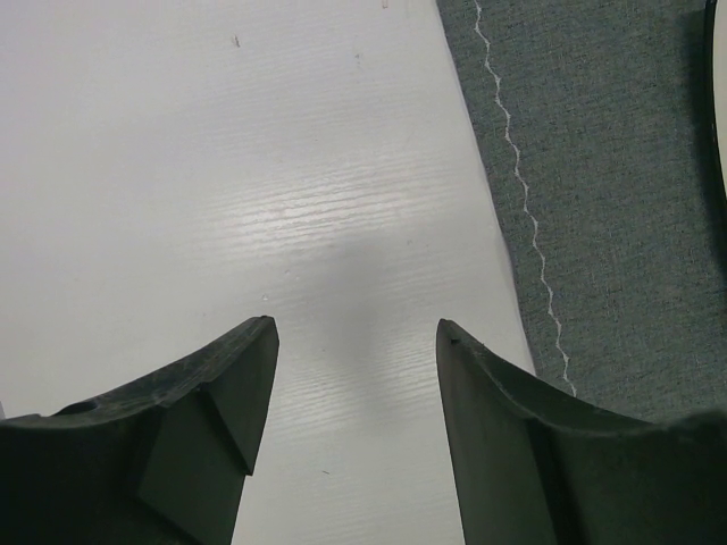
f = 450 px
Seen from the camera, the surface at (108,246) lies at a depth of 27.3 centimeters.
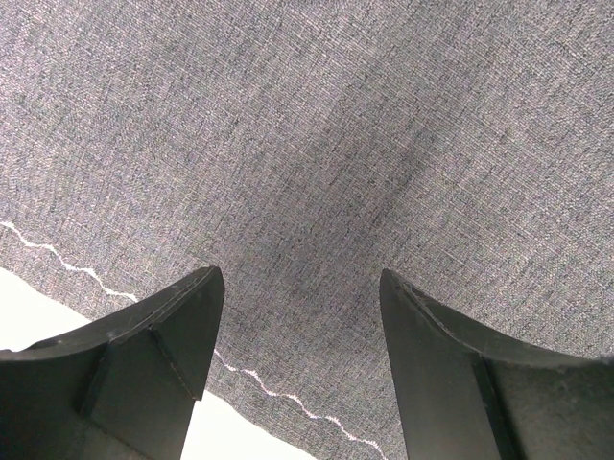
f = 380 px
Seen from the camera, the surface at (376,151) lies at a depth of 15.3 centimeters.
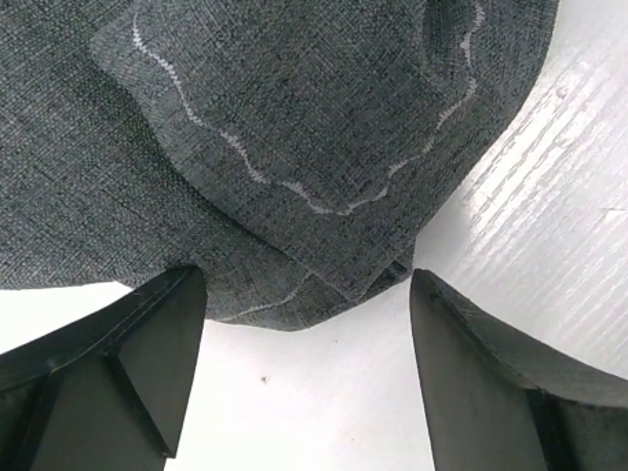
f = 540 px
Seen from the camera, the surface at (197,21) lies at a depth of 11.3 centimeters.
